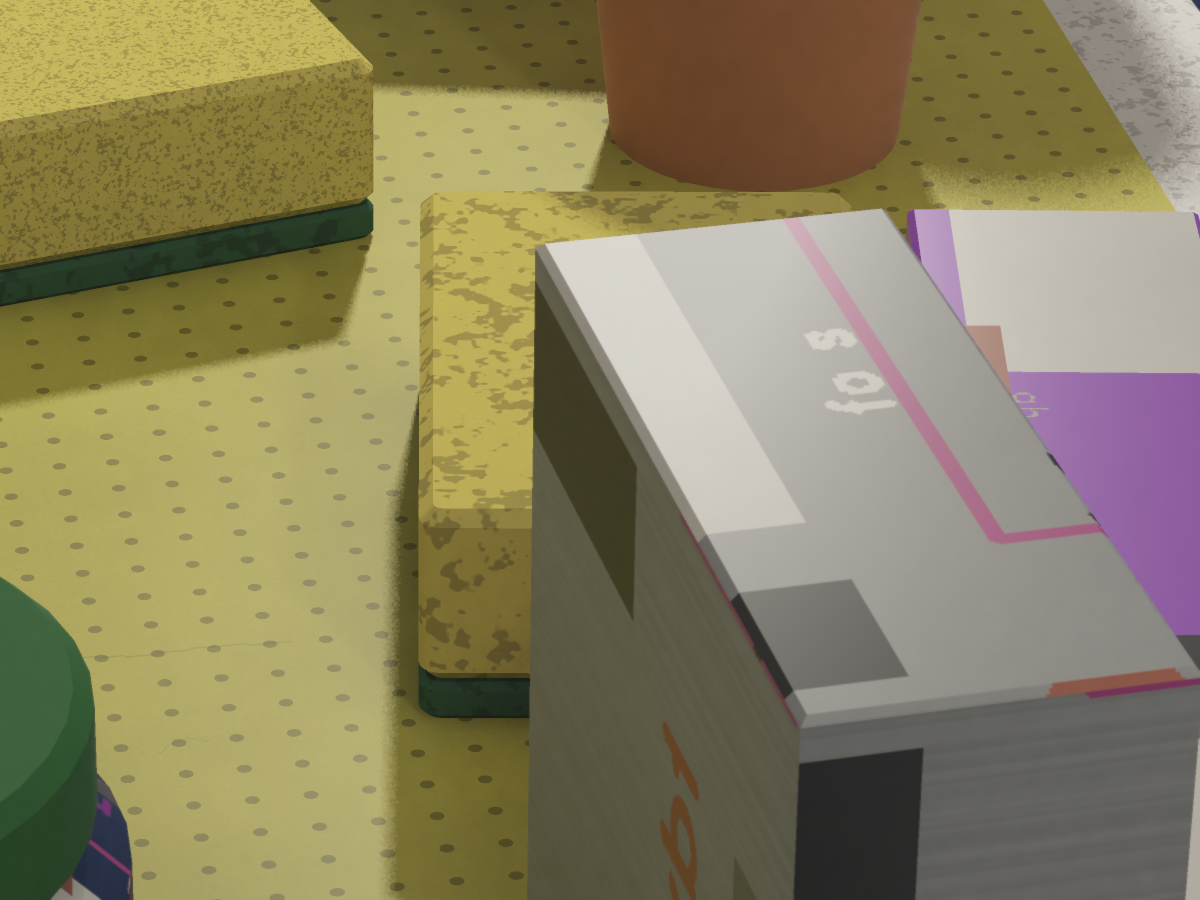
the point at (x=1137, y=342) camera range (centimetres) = 68.0
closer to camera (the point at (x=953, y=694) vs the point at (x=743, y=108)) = point at (x=953, y=694)
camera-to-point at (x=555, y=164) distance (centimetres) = 92.7
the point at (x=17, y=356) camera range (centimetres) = 86.4
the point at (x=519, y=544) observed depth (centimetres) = 75.8
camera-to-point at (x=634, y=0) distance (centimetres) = 90.9
